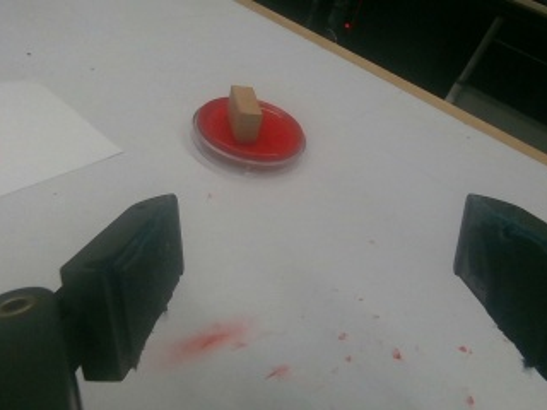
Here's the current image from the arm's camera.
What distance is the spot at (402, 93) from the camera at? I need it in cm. Depth: 42.6 centimetres.
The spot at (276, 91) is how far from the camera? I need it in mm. Somewhere near 345 millimetres.
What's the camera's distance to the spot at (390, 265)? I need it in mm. 214 millimetres or so.
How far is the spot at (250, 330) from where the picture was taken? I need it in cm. Roughly 16.3 centimetres from the viewpoint.
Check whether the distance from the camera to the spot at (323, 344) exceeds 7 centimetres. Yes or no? Yes.
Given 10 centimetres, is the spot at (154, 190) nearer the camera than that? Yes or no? No.
